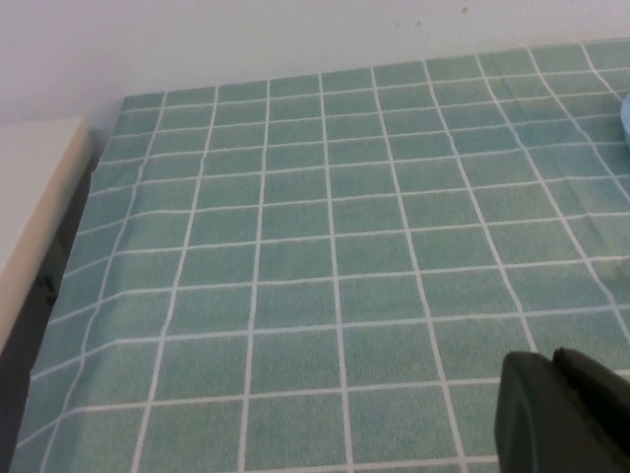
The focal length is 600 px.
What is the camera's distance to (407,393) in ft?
0.962

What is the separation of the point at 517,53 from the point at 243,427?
0.455 meters

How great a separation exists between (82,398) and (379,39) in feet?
1.367

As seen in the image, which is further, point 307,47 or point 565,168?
point 307,47

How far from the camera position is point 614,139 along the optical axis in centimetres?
45.1

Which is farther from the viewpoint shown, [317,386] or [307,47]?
[307,47]

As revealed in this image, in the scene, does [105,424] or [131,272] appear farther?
[131,272]

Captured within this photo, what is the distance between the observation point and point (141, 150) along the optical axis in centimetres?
49.8

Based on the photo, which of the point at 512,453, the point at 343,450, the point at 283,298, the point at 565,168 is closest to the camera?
the point at 512,453

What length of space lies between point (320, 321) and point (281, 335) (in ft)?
0.077

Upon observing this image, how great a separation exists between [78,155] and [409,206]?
31.1 cm

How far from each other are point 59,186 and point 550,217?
37.7 cm

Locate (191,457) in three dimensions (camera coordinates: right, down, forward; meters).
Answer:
(-0.058, 0.099, 0.276)

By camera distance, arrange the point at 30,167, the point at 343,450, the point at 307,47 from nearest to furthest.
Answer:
1. the point at 343,450
2. the point at 30,167
3. the point at 307,47

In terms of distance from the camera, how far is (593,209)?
39.0 cm

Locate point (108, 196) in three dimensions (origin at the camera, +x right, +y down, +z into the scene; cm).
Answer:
(-15.6, -3.4, 45.0)

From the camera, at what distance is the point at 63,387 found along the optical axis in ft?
1.037

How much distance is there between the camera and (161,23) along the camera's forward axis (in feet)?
1.788

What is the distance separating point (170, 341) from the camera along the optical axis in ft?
1.088

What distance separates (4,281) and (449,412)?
0.293 m

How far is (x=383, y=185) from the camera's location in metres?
0.430

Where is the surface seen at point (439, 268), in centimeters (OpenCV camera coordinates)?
(7.3, 1.6, 35.9)

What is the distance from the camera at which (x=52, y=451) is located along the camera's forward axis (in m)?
0.285
